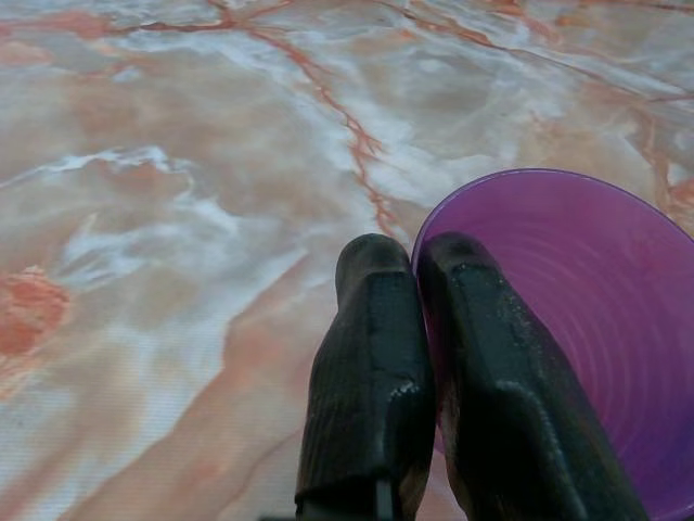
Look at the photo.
The camera sees the purple cup at (x=564, y=315) at a depth of 0.14 meters.
Point (x=76, y=118) is at a depth of 0.26 meters.
The camera sees point (x=267, y=308) at a depth of 0.19 meters.
